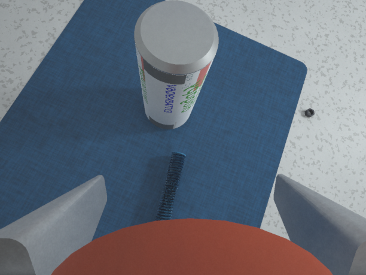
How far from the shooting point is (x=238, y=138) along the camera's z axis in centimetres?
27.1

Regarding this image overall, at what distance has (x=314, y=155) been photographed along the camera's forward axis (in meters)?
0.277

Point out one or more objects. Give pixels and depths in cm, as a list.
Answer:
- nut [310, 111]: 28.9 cm
- bolt [171, 185]: 23.3 cm
- can [173, 59]: 13.5 cm

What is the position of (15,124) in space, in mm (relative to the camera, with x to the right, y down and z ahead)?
(-177, -14, 247)

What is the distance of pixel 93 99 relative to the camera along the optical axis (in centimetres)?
26.2

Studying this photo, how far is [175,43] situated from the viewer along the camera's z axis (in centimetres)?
13.8

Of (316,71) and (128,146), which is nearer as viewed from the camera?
(128,146)

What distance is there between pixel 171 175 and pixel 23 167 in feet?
0.498

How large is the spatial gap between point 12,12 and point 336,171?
433 mm

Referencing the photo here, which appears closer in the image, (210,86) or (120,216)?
(120,216)

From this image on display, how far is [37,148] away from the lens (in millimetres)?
244

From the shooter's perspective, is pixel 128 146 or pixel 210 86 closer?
pixel 128 146

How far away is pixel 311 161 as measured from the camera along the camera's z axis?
0.903 feet

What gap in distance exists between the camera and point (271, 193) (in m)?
0.261

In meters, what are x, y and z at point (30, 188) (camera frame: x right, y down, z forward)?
(-0.153, 0.052, 0.234)

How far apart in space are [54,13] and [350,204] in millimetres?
421

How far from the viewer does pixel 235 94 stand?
28.3cm

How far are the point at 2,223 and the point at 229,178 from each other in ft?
0.757
